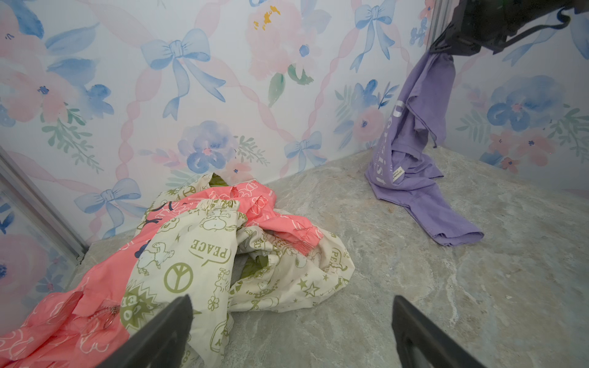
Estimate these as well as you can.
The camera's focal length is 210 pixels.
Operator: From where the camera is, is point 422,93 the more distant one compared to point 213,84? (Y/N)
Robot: N
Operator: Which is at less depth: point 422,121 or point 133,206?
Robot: Point 422,121 is closer to the camera.
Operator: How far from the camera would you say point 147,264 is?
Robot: 26 cm, roughly.
